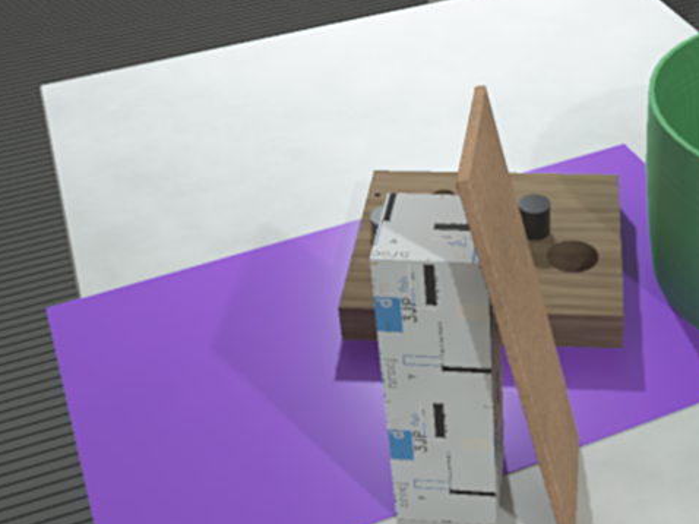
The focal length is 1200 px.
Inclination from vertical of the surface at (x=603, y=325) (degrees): 0
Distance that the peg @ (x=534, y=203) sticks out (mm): 22
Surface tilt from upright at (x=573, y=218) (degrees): 90
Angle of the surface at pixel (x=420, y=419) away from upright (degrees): 0
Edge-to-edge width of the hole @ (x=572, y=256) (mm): 33
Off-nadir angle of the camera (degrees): 52
